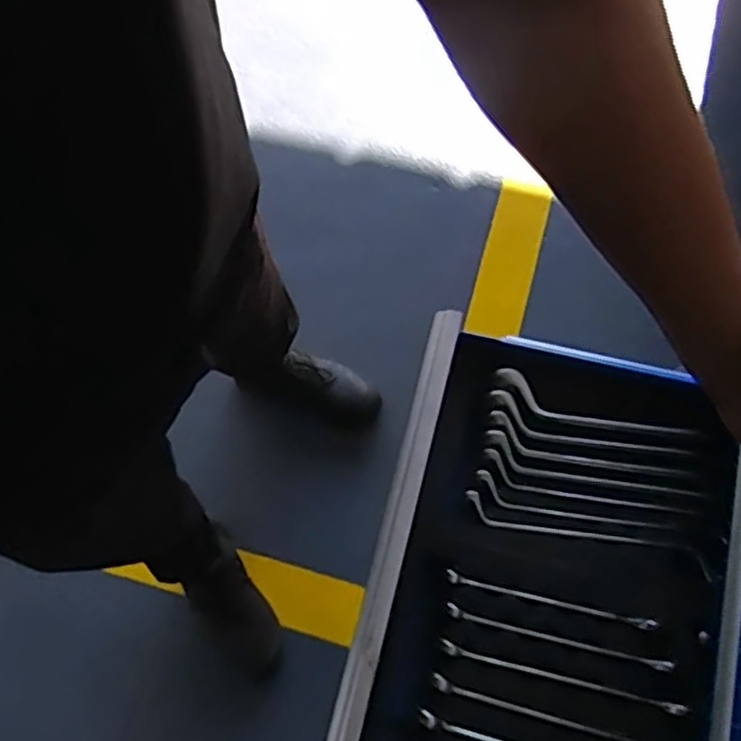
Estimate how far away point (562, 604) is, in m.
0.485
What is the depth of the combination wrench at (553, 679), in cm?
47.3
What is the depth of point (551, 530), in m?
0.495
